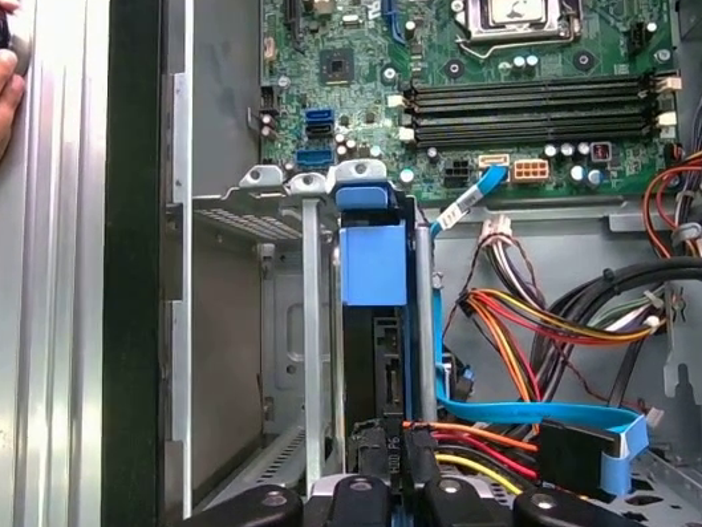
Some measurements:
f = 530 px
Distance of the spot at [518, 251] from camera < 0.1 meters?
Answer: No.
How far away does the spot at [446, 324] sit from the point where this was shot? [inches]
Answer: About 12.6 inches.
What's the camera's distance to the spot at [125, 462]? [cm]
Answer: About 16.4 centimeters.
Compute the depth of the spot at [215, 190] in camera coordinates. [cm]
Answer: About 26.6 centimeters.
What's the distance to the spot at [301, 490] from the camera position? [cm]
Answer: About 22.5 centimeters.
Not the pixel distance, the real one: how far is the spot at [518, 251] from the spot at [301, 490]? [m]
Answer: About 0.185 meters.
